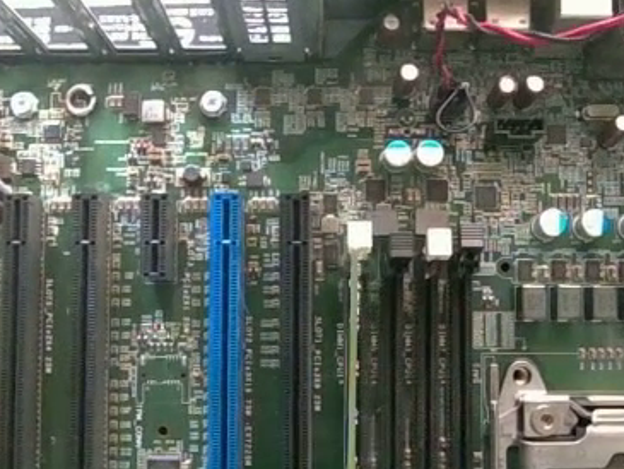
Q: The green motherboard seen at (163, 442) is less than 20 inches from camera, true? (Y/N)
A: Y.
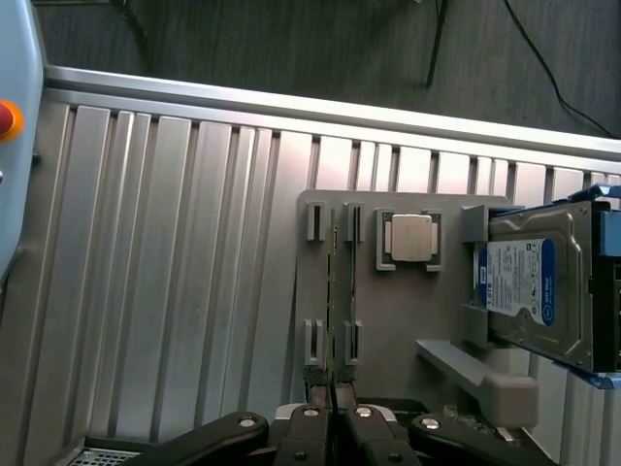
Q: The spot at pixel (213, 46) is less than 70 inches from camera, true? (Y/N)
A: Y.
